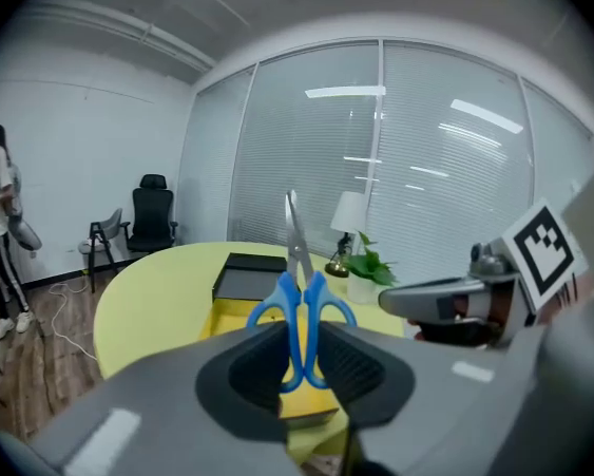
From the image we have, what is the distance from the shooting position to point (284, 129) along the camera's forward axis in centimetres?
103.5

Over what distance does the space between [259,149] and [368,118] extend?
81.6 cm

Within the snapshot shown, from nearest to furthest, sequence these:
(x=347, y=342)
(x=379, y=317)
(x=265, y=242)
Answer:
1. (x=347, y=342)
2. (x=379, y=317)
3. (x=265, y=242)

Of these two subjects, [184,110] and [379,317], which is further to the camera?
[184,110]

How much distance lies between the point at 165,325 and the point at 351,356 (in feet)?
1.26

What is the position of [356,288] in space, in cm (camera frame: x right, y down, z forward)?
(19.0, 16.3, 48.0)

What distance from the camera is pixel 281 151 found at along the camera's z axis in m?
1.06

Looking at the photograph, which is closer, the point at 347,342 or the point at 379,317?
the point at 347,342

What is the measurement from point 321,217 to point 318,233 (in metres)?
0.10

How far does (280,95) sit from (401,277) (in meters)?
1.56

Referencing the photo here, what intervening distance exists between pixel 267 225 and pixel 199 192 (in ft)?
3.18

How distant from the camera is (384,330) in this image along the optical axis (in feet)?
1.19

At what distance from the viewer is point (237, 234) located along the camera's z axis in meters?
1.32

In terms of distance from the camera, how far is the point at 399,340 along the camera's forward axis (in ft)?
0.20

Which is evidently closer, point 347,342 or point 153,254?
point 347,342

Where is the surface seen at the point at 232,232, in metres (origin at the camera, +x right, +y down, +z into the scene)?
(-0.571, -0.048, 1.353)

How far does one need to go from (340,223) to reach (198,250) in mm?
685

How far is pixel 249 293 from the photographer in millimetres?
359

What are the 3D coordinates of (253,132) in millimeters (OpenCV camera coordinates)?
(-356, -873, 1153)

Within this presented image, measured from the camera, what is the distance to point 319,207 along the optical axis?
3.251 feet

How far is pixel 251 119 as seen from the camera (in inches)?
45.37

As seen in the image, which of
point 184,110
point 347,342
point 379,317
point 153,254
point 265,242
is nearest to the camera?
point 347,342

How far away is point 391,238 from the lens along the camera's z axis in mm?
824
